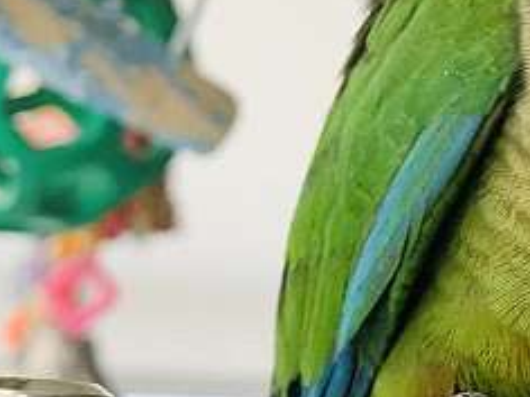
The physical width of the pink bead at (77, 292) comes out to 2.2 centimeters.
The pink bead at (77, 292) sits 64.3 centimeters from the camera.
